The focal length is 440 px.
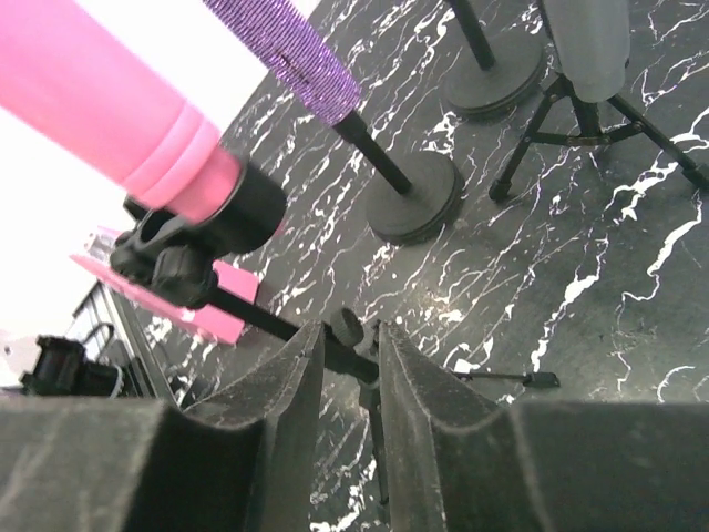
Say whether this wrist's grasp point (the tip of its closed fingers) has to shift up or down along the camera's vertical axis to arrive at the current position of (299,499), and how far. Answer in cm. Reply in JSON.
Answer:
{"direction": "down", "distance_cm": 2.5}

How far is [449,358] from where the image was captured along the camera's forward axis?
36.3cm

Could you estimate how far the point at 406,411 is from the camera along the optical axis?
7.5cm

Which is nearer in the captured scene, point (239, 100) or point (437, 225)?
point (437, 225)

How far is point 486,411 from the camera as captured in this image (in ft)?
0.23

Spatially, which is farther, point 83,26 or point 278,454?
point 83,26

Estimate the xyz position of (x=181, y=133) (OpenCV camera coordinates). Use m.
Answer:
(-0.047, -0.037, 0.116)

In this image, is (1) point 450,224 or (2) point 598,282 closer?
(2) point 598,282

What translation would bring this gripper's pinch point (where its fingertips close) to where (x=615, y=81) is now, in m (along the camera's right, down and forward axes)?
(0.137, -0.118, 0.075)

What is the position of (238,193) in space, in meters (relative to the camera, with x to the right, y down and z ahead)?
(-0.034, -0.023, 0.128)

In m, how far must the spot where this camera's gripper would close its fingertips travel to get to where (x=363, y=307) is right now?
0.29

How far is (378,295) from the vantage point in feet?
1.43

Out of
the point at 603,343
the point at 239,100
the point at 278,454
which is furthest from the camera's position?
the point at 239,100

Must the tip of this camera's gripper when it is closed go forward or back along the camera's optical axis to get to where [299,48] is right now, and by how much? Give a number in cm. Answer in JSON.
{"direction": "forward", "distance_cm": 11.5}

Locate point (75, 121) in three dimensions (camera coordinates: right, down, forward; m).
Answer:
(-0.068, -0.036, 0.105)

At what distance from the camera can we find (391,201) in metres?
0.46

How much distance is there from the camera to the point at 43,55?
9.8 cm

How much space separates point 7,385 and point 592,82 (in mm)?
657

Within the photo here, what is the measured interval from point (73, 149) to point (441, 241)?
1.134 ft

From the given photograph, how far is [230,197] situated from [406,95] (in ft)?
1.58

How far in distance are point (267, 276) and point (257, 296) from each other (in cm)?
2.8

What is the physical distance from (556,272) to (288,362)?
0.30 metres

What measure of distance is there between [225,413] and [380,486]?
0.29 m

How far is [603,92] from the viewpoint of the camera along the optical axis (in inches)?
9.10

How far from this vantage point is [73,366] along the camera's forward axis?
570 millimetres

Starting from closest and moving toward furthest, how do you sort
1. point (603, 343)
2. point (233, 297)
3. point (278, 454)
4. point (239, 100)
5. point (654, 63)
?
1. point (278, 454)
2. point (233, 297)
3. point (603, 343)
4. point (654, 63)
5. point (239, 100)

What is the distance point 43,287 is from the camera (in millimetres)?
815
